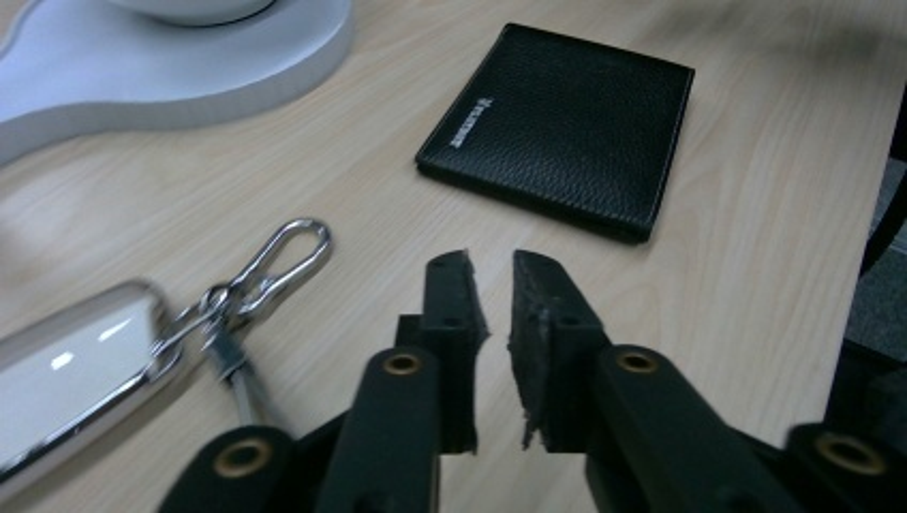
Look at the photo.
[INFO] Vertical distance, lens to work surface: 14.3 cm
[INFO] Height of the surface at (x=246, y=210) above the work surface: 0.0 cm
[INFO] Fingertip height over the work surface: 4.7 cm
